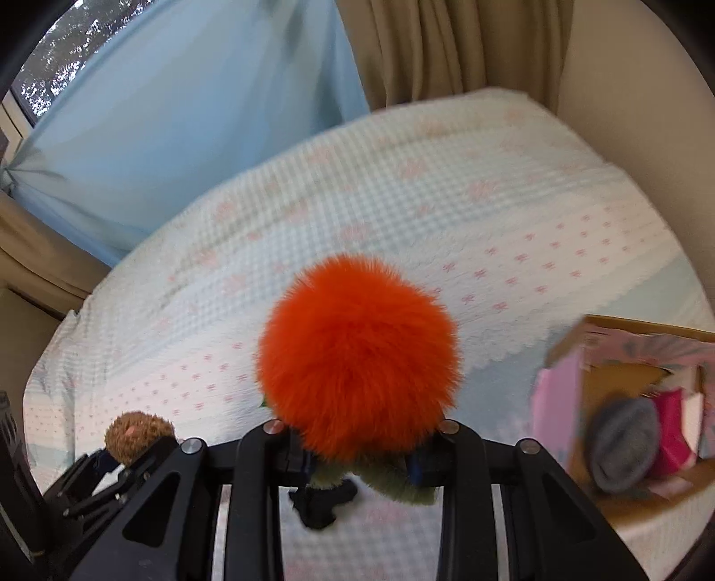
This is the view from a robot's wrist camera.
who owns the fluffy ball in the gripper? Can't tell who owns it from the photo.
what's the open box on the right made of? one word Cardboard
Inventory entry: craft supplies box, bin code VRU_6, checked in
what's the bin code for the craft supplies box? The bin code is VRU_6.
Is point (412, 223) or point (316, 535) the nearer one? Point (316, 535).
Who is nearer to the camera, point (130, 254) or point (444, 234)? Point (444, 234).
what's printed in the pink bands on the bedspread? small pink hearts
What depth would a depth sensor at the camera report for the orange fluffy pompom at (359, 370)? Around 0.072 metres.
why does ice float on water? Ice is less dense than liquid water, so it floats.
